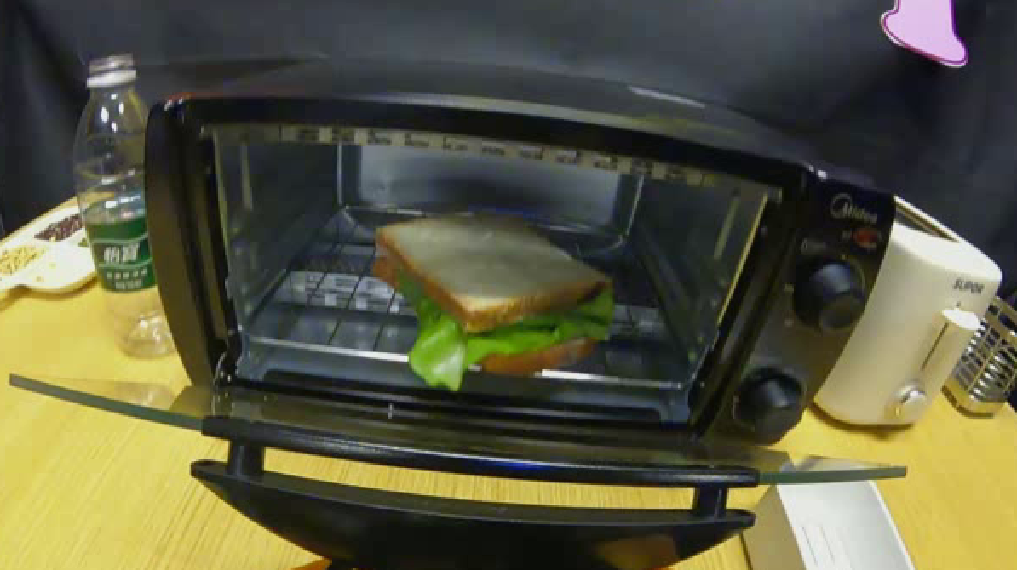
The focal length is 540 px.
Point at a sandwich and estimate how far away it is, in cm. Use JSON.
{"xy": [515, 303], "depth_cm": 24.4}
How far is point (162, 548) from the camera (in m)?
0.201
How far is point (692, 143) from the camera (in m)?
0.182
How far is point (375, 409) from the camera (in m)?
0.259
